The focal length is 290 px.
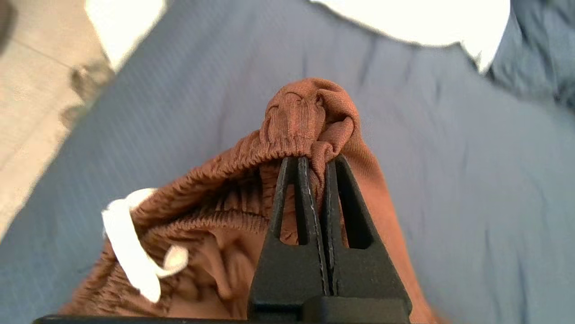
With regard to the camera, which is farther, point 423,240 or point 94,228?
point 423,240

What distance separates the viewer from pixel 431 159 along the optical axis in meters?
0.393

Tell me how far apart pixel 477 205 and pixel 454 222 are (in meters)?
0.049

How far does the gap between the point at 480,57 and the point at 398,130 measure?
0.226m

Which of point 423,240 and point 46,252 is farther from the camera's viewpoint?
point 423,240

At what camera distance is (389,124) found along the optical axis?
15.28 inches

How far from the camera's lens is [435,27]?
0.457 meters

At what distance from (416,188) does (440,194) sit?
0.124 ft

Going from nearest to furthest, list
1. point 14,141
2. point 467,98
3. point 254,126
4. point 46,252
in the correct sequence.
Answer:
1. point 46,252
2. point 254,126
3. point 467,98
4. point 14,141

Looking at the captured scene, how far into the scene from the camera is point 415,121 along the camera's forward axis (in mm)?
403

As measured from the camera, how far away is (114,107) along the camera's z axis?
10.86 inches

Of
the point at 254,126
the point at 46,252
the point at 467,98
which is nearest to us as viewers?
the point at 46,252

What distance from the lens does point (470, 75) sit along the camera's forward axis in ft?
1.516

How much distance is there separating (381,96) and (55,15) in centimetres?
118.0

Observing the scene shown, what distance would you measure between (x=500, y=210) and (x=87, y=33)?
1280 mm

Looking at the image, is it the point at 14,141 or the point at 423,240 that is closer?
the point at 423,240

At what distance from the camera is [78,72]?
92.4 cm

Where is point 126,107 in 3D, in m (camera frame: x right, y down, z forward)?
(-0.155, -0.056, 0.278)

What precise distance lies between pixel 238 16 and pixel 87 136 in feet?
0.727

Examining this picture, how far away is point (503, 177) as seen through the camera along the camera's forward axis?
42.1cm

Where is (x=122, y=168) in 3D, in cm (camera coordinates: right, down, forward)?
(-14.8, 0.2, 25.9)

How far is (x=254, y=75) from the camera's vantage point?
33.8 centimetres

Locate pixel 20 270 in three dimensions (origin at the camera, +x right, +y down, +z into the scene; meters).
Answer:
(-0.201, 0.078, 0.217)
